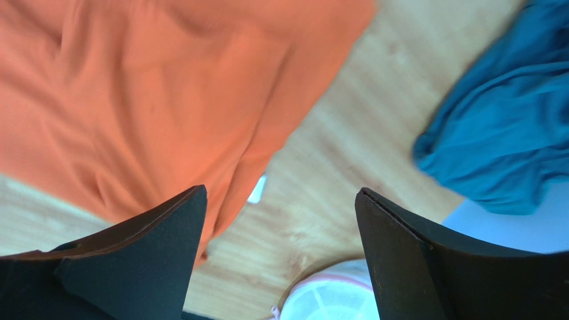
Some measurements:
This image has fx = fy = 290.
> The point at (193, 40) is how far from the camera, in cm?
approximately 22.0 centimeters
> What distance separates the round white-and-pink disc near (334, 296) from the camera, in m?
approximately 0.356 meters
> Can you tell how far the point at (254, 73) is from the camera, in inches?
approximately 9.6 inches
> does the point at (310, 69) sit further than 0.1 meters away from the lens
yes
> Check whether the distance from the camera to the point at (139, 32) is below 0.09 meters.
no
